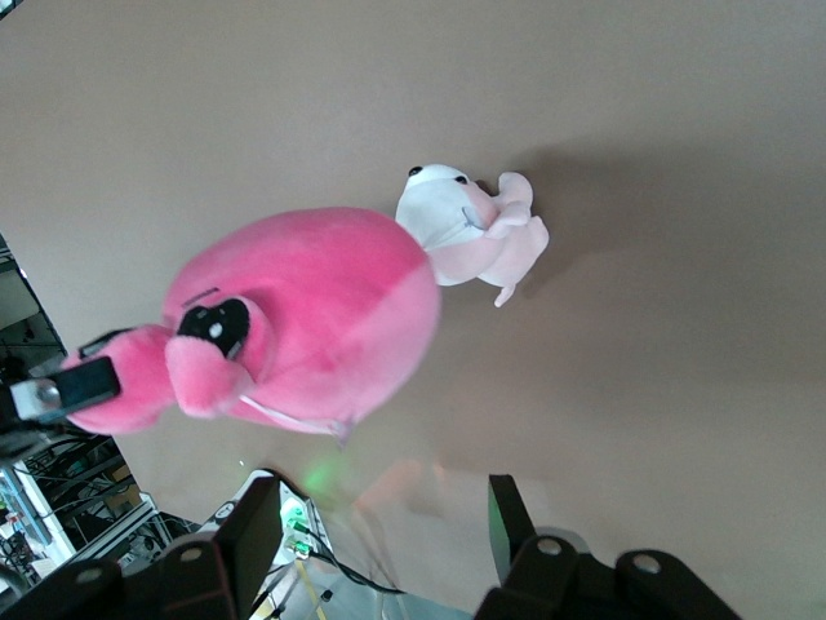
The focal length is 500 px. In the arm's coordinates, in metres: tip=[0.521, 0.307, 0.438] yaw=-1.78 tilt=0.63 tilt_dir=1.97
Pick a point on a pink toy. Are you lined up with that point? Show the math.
Pink toy: pixel (302, 319)
Going straight down, the gripper lands at: (623, 203)
Error right in the image ≈ -0.119 m
Error up in the image ≈ -0.007 m
Image right, in the arm's axes = (cos(yaw), sin(yaw)) = (cos(-1.78), sin(-1.78)) = (-0.208, -0.978)
Image up, in the arm's axes = (-sin(yaw), cos(yaw)) = (0.978, -0.208)
Move = error right · image right + error up · image up = -0.119 · (-0.208, -0.978) + (-0.007) · (0.978, -0.208) = (0.018, 0.118) m
Target = tip + move = (0.521, 0.307) + (0.018, 0.118) = (0.539, 0.425) m
Distance to move = √(0.018² + 0.118²) = 0.119 m
Lined up (within 0.02 m)? 0.119 ≥ 0.02, so no
